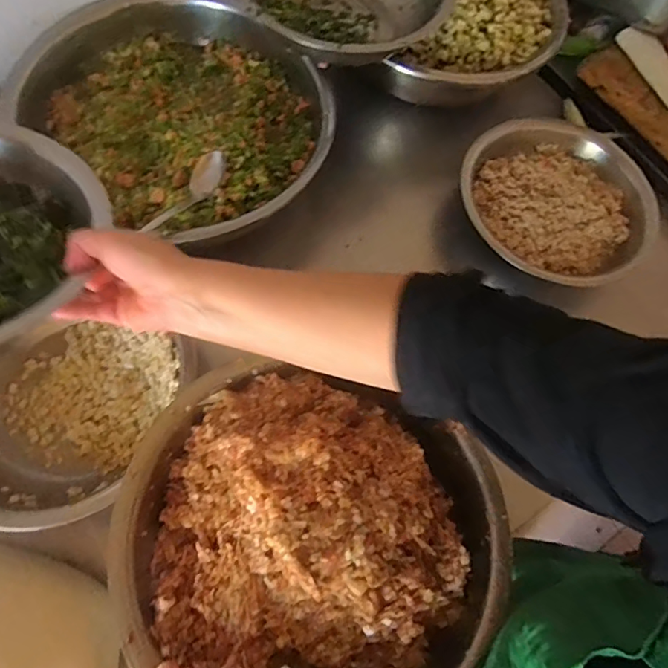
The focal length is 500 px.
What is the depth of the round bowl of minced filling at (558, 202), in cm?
67.8
